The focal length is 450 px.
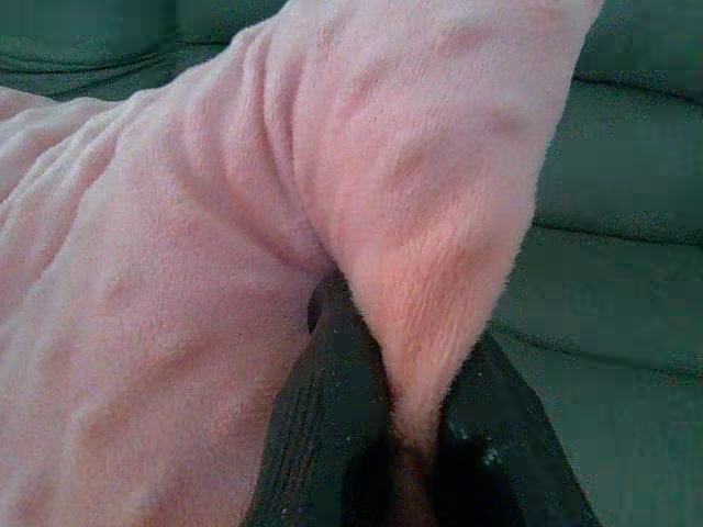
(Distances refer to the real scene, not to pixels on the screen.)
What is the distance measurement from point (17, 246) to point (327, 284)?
9.1 centimetres

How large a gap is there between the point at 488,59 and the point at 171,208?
2.75 inches

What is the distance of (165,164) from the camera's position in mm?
103

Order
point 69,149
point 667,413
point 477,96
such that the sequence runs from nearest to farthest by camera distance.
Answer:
1. point 477,96
2. point 69,149
3. point 667,413

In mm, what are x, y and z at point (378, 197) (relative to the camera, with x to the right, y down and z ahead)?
(4, -10, 69)

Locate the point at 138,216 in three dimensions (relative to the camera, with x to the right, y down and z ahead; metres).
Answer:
(-0.048, -0.010, 0.098)

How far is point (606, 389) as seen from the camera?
476 mm

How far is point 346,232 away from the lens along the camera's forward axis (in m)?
0.08

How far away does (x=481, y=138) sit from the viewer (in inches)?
2.68

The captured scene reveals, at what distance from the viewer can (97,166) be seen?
0.394 feet

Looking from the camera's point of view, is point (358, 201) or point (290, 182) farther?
point (290, 182)

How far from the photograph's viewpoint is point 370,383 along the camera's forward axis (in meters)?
0.06

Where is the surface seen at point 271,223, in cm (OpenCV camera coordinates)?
(-1.8, -0.9, 9.9)

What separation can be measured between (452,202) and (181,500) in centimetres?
6.7

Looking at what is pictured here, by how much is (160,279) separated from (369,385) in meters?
0.05

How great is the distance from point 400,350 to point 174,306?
50 millimetres

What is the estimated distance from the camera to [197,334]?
0.290 feet

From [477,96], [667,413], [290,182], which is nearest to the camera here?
[477,96]

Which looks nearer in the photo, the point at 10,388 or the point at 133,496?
the point at 133,496

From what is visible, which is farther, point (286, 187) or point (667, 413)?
point (667, 413)

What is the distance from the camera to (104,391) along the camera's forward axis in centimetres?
8.4

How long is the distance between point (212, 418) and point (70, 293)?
47 millimetres

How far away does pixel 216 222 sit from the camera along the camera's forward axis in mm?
99
